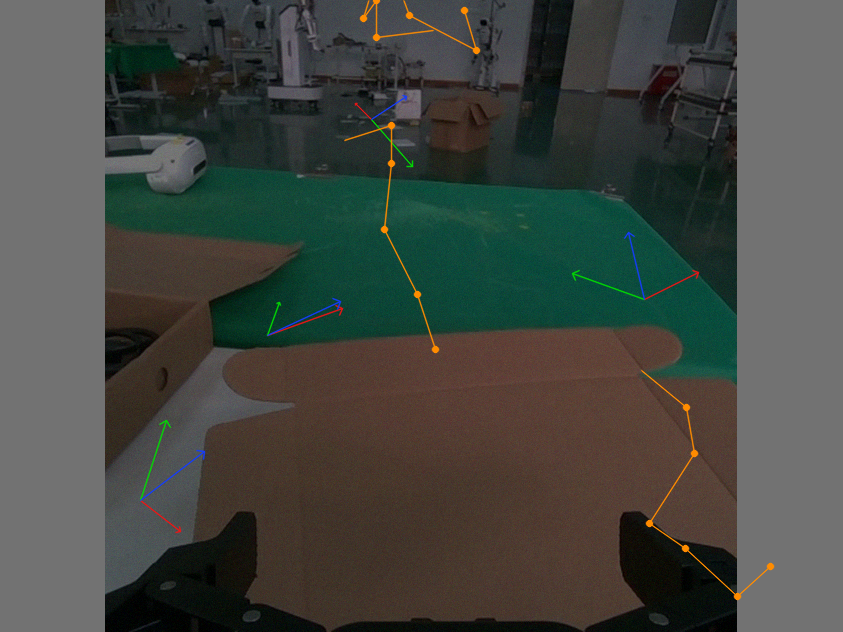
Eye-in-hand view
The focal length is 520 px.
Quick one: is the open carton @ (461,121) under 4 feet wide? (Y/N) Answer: Y
